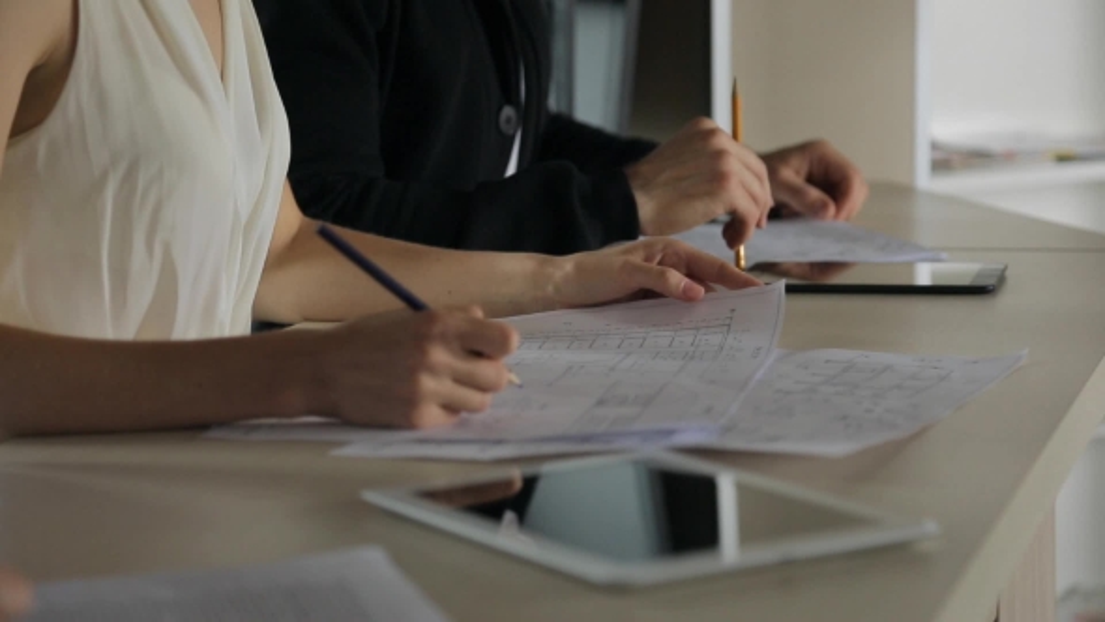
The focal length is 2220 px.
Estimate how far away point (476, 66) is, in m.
1.92
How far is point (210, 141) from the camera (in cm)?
140.1
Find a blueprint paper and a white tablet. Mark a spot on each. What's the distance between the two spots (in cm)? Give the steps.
Blueprint paper: at (811, 244), depth ≈ 186.2 cm
White tablet: at (648, 519), depth ≈ 100.5 cm
Difference in the image plane ≈ 23.0 cm
Depth difference = 186.2 - 100.5 = 85.7 cm
Total distance = √(difference in the image plane² + depth difference²) = √(23.0² + 85.7²) = 88.7 cm
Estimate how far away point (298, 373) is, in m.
1.18
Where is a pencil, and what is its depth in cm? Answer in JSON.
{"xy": [381, 276], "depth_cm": 117.2}
